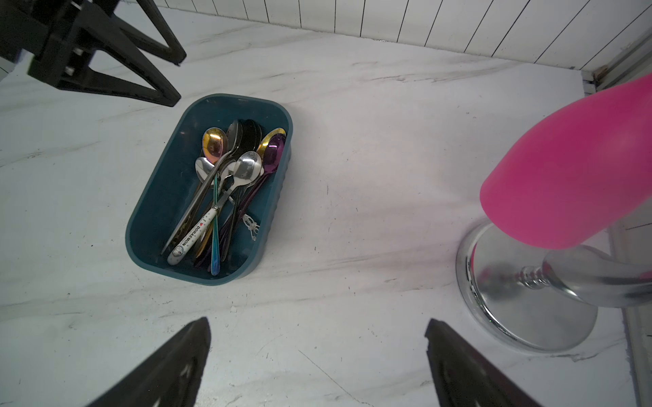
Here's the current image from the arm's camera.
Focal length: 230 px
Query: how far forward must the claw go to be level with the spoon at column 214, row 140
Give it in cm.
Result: About 28.1 cm.
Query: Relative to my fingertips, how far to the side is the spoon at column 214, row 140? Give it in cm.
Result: 15.6 cm to the left to line up with the spoon at column 214, row 140.
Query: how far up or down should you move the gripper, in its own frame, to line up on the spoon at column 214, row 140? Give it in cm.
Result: Move 1.4 cm up.
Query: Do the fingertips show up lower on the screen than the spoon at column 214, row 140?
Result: Yes.
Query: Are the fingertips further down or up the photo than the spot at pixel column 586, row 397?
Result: The fingertips are further up in the photo.
